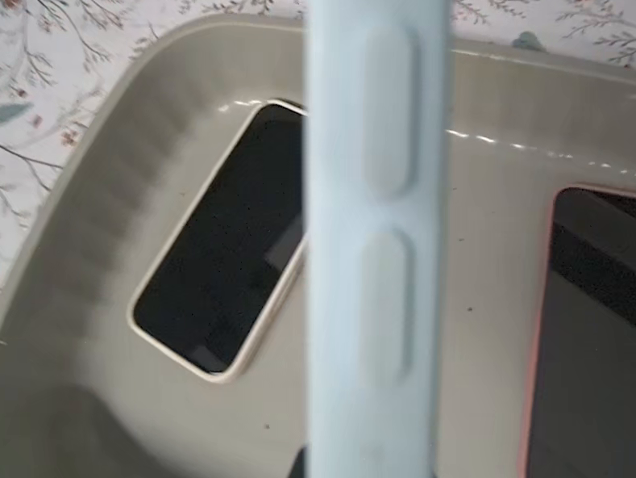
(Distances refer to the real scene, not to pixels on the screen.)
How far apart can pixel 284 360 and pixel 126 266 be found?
4.36 inches

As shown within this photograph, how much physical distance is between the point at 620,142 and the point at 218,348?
0.769ft

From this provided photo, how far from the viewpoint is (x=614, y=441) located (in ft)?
0.816

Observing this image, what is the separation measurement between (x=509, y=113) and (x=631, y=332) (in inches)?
4.71

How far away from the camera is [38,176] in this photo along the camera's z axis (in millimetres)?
386

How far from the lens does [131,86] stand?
1.023 ft

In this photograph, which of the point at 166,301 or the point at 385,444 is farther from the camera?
the point at 166,301

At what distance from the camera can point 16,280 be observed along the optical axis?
0.285 meters

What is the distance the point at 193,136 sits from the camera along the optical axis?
353 mm

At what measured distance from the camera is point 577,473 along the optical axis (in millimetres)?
249

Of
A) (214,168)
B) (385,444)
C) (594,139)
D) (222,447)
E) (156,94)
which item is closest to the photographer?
(385,444)

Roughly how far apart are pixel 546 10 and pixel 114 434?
1.155ft

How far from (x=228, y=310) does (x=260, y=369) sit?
0.034 meters

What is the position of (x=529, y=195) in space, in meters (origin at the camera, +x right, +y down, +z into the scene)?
(0.121, -0.024, 0.298)

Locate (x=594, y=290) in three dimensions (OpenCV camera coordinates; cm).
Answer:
(14.2, 2.3, 26.9)

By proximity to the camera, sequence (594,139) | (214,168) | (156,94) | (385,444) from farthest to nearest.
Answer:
(214,168) → (156,94) → (594,139) → (385,444)

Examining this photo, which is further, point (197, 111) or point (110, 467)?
point (197, 111)

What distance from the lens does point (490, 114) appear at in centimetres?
28.9

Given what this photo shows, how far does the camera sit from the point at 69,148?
389 mm

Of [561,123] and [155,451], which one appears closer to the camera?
[561,123]

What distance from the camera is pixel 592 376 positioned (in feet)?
0.848

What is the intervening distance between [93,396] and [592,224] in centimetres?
28.2

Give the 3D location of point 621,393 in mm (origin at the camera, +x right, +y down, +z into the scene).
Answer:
(144, 67, 253)
